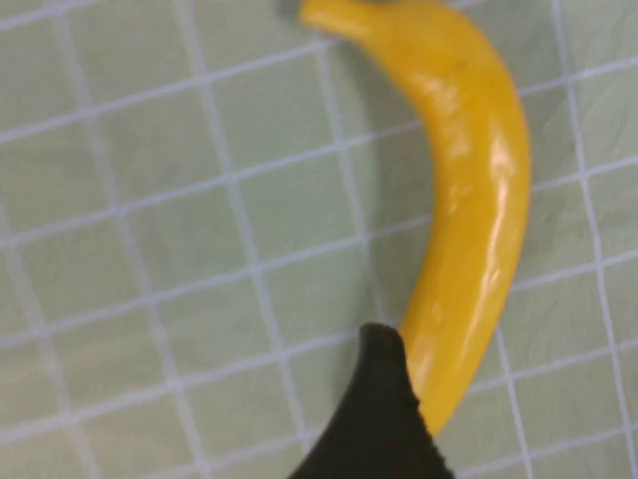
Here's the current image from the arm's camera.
I'd like to know the distance between the spot at pixel column 499, row 85 and the spot at pixel column 624, row 82.
(a) 4.6 centimetres
(b) 6.7 centimetres
b
The spot at pixel column 624, row 82 — depth?
(a) 48.2 centimetres
(b) 25.7 centimetres
b
how far is it the spot at pixel column 302, row 378 to the spot at pixel column 92, row 244
(a) 11.1 centimetres
(b) 21.1 centimetres
a
Estimate, in the real 3D scene, the distance from the spot at pixel column 527, row 90 to the spot at pixel column 215, row 183.
(a) 3.0 centimetres
(b) 5.0 centimetres
(c) 8.3 centimetres
(d) 13.8 centimetres
d
How far off is the spot at pixel column 499, row 85 from whoever took this picture?
(a) 11.0 centimetres
(b) 48.1 centimetres
(c) 23.0 centimetres
c
Depth to the spot at pixel column 302, row 378, please.
(a) 6.5 centimetres
(b) 13.4 centimetres
(c) 27.8 centimetres
(d) 57.5 centimetres
c
